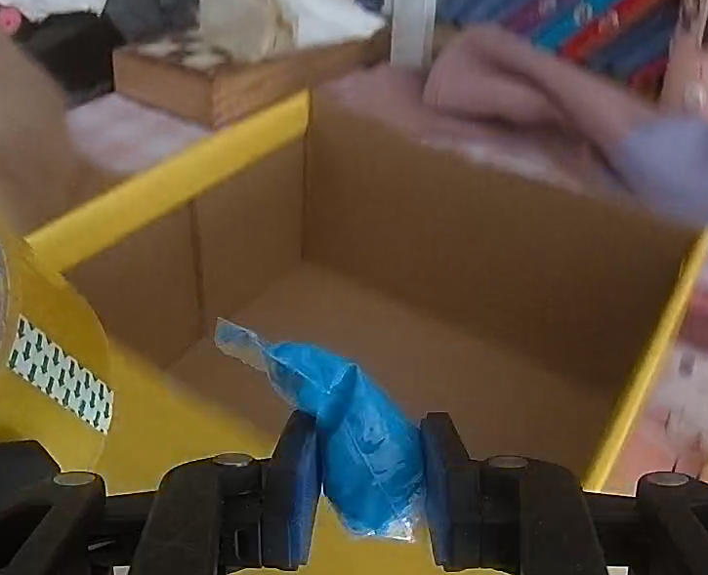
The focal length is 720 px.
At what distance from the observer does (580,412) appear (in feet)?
1.223

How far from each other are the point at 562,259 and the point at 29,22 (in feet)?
2.385

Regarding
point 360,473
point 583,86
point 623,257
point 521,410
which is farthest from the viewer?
point 583,86

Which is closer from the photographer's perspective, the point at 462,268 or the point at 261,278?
the point at 462,268

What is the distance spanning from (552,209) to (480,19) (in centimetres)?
46.0

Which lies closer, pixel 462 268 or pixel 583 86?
pixel 462 268

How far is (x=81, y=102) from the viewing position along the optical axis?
26.70 inches

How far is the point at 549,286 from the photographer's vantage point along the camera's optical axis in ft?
1.218

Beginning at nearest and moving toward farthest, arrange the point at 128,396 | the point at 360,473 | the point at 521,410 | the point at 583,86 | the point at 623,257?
the point at 360,473, the point at 128,396, the point at 623,257, the point at 521,410, the point at 583,86

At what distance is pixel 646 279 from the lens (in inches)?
13.17

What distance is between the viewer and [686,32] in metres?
0.543

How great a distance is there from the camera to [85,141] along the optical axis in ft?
1.983

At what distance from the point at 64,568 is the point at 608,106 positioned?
1.805 feet

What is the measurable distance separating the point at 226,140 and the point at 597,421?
9.53 inches

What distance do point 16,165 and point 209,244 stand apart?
0.385ft

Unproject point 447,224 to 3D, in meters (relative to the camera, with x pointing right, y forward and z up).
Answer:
(0.051, 0.392, 0.034)

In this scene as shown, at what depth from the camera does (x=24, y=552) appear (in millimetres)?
69

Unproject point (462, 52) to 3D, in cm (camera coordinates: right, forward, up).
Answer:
(9.4, 61.0, 20.5)

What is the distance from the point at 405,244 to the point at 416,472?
0.300m

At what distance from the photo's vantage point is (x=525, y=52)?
0.591 meters

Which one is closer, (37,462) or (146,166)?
(37,462)

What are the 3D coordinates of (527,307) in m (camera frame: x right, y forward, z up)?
(0.093, 0.386, -0.011)

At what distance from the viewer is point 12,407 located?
0.130 m
